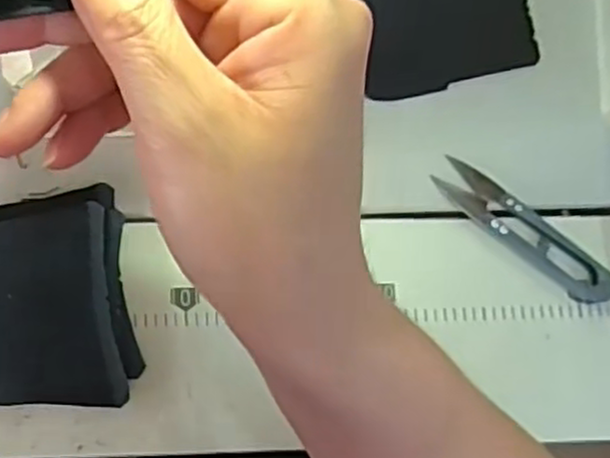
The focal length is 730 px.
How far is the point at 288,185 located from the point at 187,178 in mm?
24

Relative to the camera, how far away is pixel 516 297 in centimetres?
39.3

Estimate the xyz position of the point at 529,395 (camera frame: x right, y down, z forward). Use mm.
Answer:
(109, 87, 403)

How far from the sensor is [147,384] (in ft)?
1.096

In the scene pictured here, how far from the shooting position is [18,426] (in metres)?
0.315

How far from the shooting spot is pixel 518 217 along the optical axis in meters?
0.401

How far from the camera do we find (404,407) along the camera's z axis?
8.71 inches

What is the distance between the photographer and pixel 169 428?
1.092 feet

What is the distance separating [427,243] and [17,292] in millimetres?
205

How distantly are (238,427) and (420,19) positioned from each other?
0.734 ft

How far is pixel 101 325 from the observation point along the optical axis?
1.082ft

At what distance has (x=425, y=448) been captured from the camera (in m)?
0.233

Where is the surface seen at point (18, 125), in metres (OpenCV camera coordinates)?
(-0.078, -0.028, 0.187)

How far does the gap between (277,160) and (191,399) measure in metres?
0.195

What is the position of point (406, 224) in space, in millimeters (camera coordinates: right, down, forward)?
(47, -1, 389)

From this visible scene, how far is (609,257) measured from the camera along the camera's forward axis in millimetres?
413
